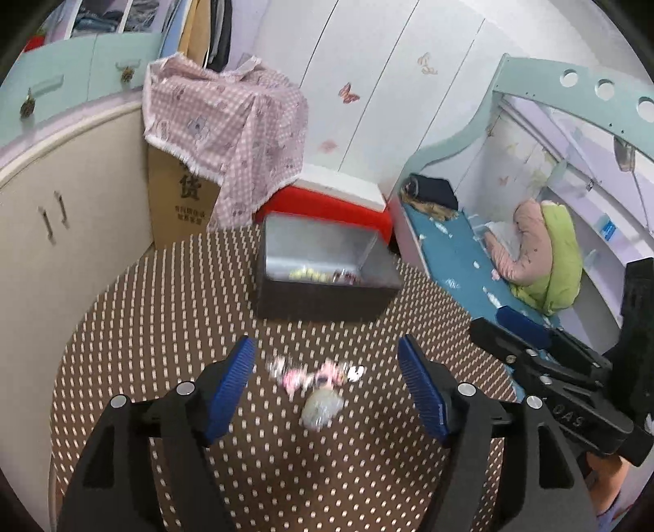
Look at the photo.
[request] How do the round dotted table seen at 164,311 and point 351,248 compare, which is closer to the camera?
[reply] round dotted table seen at 164,311
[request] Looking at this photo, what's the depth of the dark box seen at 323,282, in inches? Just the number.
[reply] 8.8
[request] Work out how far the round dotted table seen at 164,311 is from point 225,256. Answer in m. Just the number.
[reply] 0.107
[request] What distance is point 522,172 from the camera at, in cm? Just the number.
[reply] 135.0
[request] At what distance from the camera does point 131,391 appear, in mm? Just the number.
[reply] 152
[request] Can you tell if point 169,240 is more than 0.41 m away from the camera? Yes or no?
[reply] Yes
